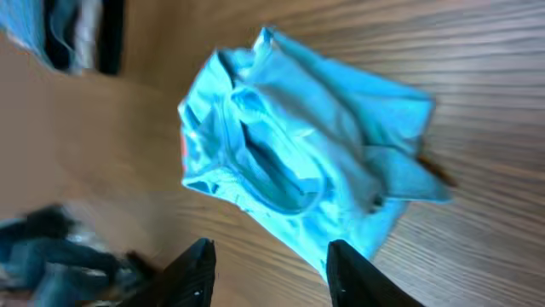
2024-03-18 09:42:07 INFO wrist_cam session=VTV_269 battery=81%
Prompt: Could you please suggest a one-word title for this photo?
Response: Laundry

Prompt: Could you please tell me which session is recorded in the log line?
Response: The session recorded in the log line is VTV_269.

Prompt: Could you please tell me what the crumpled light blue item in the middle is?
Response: It looks like a crumpled piece of clothing, probably a shirt.

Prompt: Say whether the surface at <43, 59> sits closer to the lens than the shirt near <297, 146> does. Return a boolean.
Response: false

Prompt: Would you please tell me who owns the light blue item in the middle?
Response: I'm afraid I can't tell from the photo who owns it.

